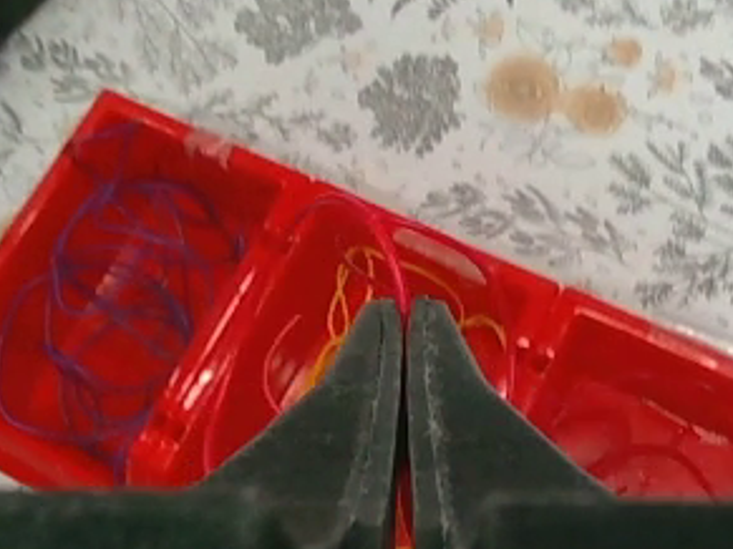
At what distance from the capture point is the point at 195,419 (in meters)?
0.413

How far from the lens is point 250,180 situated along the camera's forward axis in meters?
0.450

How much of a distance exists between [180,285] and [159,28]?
0.548ft

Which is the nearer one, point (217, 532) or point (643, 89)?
point (217, 532)

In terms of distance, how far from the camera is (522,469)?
83 millimetres

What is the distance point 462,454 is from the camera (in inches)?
3.41

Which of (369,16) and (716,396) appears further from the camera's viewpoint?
(369,16)

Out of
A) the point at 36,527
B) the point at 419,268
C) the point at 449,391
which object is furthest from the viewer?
the point at 419,268

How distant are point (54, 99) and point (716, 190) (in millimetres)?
374

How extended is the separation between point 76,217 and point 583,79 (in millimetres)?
268

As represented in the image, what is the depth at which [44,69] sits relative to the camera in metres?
0.589

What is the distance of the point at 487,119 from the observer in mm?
521

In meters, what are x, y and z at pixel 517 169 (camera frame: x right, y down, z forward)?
(0.078, -0.054, 0.508)

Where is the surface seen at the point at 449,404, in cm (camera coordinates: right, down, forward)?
(0.8, 1.3, 10.0)

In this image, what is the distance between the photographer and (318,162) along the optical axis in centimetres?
53.2

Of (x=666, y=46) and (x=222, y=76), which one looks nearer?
(x=666, y=46)

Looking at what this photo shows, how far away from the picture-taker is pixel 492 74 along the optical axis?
0.530 meters

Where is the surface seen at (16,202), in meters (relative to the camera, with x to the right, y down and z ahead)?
(-0.195, -0.041, 0.560)

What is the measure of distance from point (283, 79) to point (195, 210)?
97mm

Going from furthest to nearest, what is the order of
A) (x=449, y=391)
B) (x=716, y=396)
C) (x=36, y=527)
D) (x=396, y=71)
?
(x=396, y=71)
(x=716, y=396)
(x=449, y=391)
(x=36, y=527)

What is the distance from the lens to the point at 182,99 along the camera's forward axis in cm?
56.2

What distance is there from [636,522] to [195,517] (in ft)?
0.048

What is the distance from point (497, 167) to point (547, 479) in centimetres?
43.9
